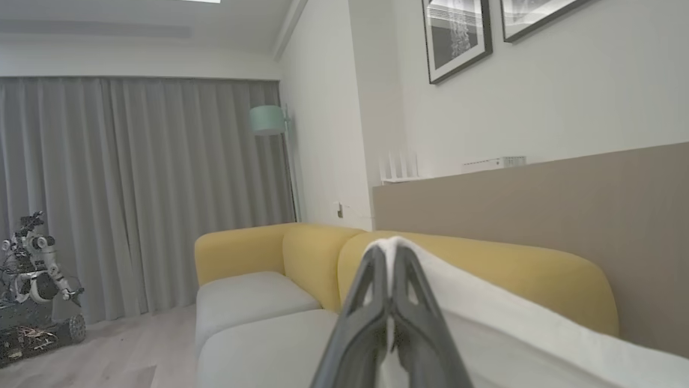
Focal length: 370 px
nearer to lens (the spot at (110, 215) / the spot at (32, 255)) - the spot at (32, 255)
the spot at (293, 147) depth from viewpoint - 3.53 metres
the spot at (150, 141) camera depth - 3.48 metres
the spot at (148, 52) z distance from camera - 3.48 metres
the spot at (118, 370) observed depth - 2.09 metres
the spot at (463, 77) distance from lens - 1.62 metres
